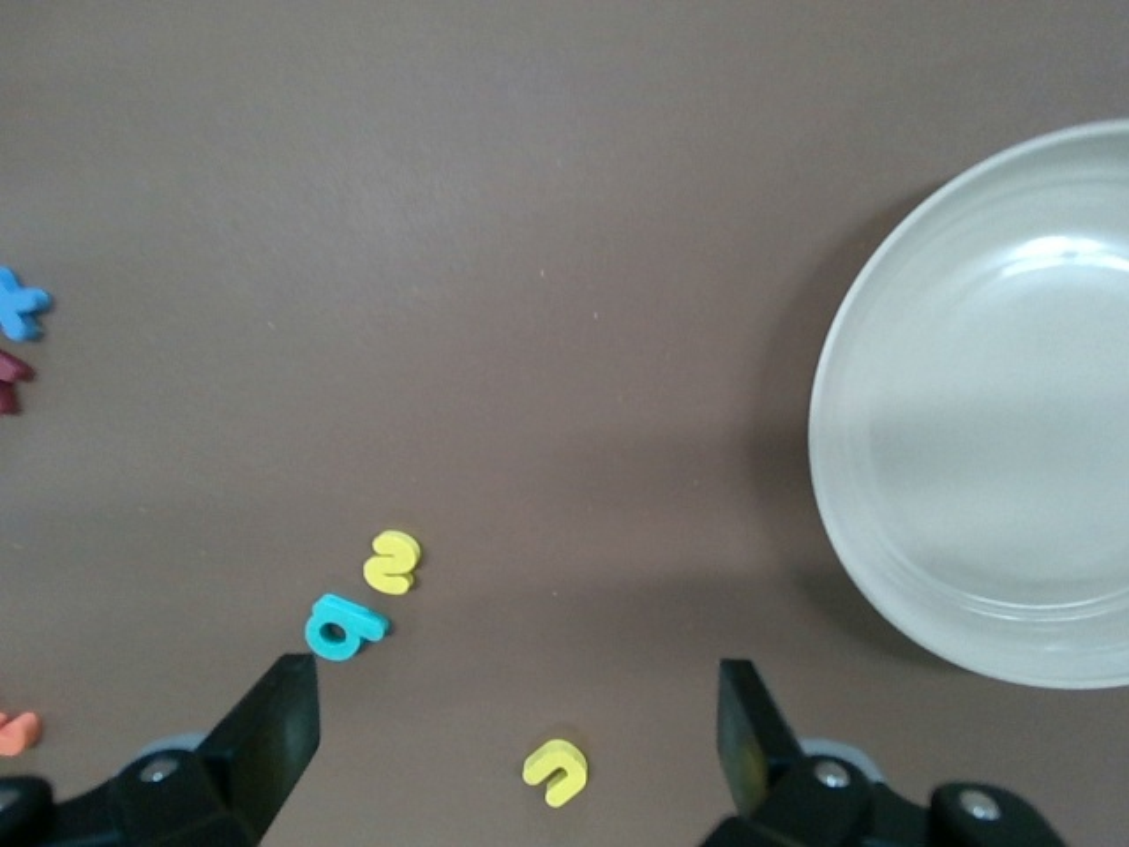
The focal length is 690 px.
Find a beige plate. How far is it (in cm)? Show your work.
Location: (1006, 406)
Edge pixels: (968, 170), (968, 667)
Span in pixels = 667 - 170 = 497 px
True span ≈ 18.1 cm
Depth = focal length * true span / span in pixels = 690 * 18.1 / 497 = 25.1 cm
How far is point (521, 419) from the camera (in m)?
0.278
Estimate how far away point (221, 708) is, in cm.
31.0
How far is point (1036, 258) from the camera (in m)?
0.247
